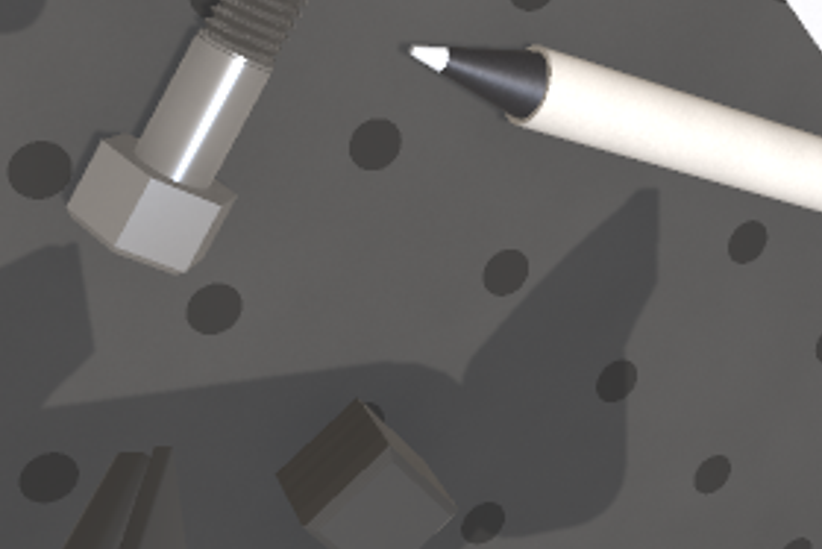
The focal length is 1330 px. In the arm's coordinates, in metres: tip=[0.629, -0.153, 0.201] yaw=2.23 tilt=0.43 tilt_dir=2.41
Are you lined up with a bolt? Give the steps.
Bolt: pixel (212, 92)
Going straight down, the gripper lands at: (329, 133)
Offset right in the image ≈ -0.020 m
Offset up in the image ≈ 0.015 m
Image right, in the arm's axes = (cos(yaw), sin(yaw)) = (cos(2.23), sin(2.23)) = (-0.612, 0.790)
Image up, in the arm's axes = (-sin(yaw), cos(yaw)) = (-0.790, -0.612)
Move = offset right * image right + offset up * image up = -0.020 * (-0.612, 0.790) + 0.015 * (-0.790, -0.612) = (0.000, -0.025) m
Goal = tip + move = (0.629, -0.153) + (0.000, -0.025) = (0.629, -0.178) m
Length of the move = sqrt(0.000^2 + (-0.025)^2) = 0.025 m
Lined up (within 0.02 m)? 0.025 >= 0.02, so no
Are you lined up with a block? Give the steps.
Block: pixel (365, 494)
Going straight down, the gripper lands at: (329, 133)
Offset right in the image ≈ -0.002 m
Offset up in the image ≈ -0.054 m
Image right, in the arm's axes = (cos(yaw), sin(yaw)) = (cos(2.23), sin(2.23)) = (-0.612, 0.790)
Image up, in the arm's axes = (-sin(yaw), cos(yaw)) = (-0.790, -0.612)
Move = offset right * image right + offset up * image up = -0.002 * (-0.612, 0.790) + (-0.054) * (-0.790, -0.612) = (0.044, 0.031) m
Goal = tip + move = (0.629, -0.153) + (0.044, 0.031) = (0.673, -0.122) m
Length of the move = sqrt(0.044^2 + 0.031^2) = 0.054 m
Lined up (within 0.02 m)? 0.054 >= 0.02, so no
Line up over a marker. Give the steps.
Marker: pixel (738, 151)
Going straight down, the gripper lands at: (329, 133)
Offset right in the image ≈ 0.068 m
Offset up in the image ≈ -0.010 m
Image right, in the arm's axes = (cos(yaw), sin(yaw)) = (cos(2.23), sin(2.23)) = (-0.612, 0.790)
Image up, in the arm's axes = (-sin(yaw), cos(yaw)) = (-0.790, -0.612)
Move = offset right * image right + offset up * image up = 0.068 * (-0.612, 0.790) + (-0.010) * (-0.790, -0.612) = (-0.034, 0.060) m
Goal = tip + move = (0.629, -0.153) + (-0.034, 0.060) = (0.595, -0.093) m
Length of the move = sqrt((-0.034)^2 + 0.060^2) = 0.069 m
Lined up already (within 0.02 m)? 0.069 >= 0.02, so no
